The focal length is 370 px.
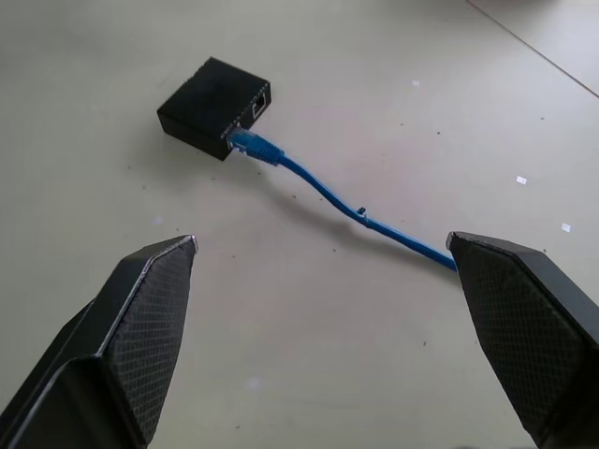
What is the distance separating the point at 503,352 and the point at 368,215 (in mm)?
128

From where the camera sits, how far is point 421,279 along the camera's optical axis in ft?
0.600

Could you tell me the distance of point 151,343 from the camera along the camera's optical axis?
0.230 ft

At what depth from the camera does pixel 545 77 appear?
0.842 feet

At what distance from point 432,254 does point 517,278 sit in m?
0.118

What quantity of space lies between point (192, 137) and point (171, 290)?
14.9 cm

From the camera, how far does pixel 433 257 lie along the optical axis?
0.614 ft

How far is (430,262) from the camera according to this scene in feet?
0.617

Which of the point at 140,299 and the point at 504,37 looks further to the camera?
the point at 504,37

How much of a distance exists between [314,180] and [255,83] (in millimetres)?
73

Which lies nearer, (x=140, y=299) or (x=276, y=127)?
(x=140, y=299)

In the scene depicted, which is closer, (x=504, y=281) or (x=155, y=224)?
(x=504, y=281)

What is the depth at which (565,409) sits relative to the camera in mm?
60

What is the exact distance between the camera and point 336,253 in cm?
19.0

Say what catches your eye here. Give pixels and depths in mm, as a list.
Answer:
- box [212, 106]: 214 mm
- plug [251, 146]: 208 mm

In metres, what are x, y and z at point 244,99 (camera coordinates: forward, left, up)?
(0.217, 0.029, 0.073)

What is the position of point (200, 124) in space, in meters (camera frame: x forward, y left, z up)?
(0.207, 0.053, 0.056)

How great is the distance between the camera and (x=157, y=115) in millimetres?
231
